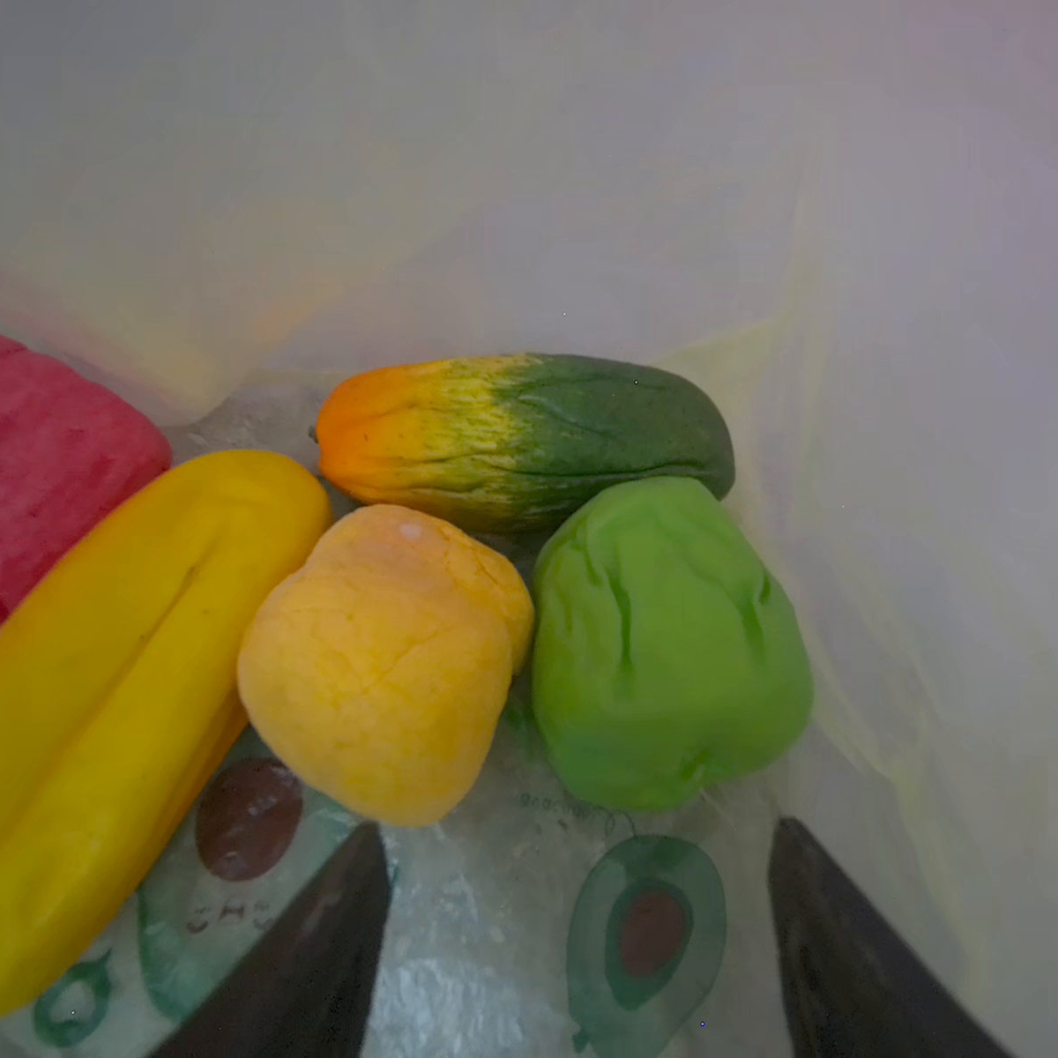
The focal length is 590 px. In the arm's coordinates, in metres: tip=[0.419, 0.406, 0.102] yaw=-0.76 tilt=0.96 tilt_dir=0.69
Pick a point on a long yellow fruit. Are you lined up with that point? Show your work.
Long yellow fruit: pixel (78, 736)
Going straight down, the gripper lands at: (518, 850)
Error right in the picture ~ -0.096 m
Error up in the picture ~ 0.020 m
Picture right, in the arm's axes = (cos(yaw), sin(yaw)) = (cos(-0.76), sin(-0.76)) = (0.725, -0.689)
Picture up, in the arm's axes = (-sin(yaw), cos(yaw)) = (0.689, 0.725)
Move = error right * picture right + error up * picture up = -0.096 * (0.725, -0.689) + 0.020 * (0.689, 0.725) = (-0.056, 0.081) m
Goal = tip + move = (0.419, 0.406) + (-0.056, 0.081) = (0.363, 0.487) m
Length of the move = sqrt((-0.056)**2 + 0.081**2) = 0.098 m
Lined up (within 0.02 m)? 0.098 >= 0.02, so no
